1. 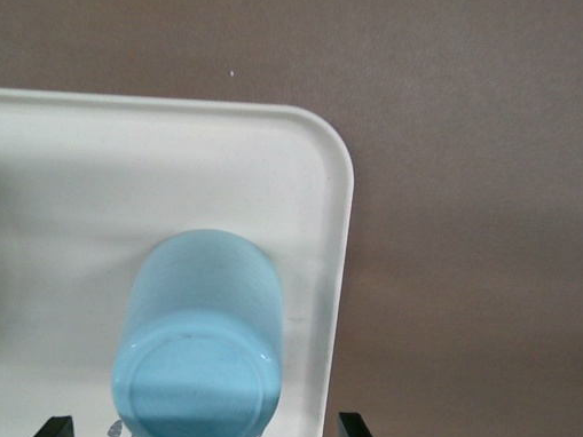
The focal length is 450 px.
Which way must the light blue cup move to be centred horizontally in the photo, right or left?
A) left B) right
B

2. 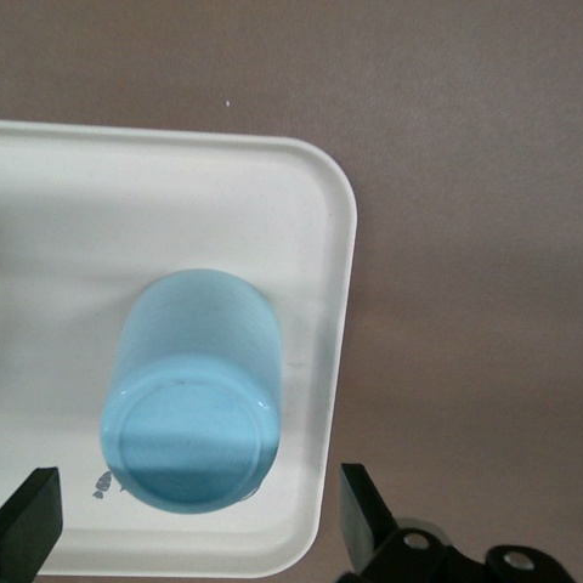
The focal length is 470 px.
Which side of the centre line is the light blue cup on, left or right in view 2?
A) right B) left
B

